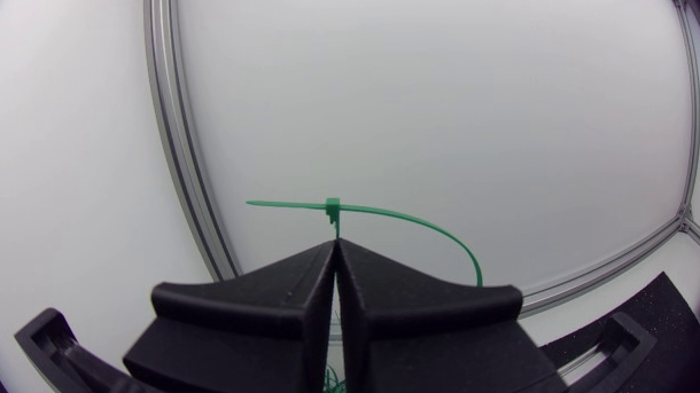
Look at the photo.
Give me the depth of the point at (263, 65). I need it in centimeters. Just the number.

29.3

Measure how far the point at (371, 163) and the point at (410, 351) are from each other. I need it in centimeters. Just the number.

30.6

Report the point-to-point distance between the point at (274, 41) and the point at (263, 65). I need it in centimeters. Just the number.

3.6

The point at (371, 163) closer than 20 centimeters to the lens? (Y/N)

N

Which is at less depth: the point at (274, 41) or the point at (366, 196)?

point at (274, 41)

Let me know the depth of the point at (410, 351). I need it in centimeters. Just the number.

3.8

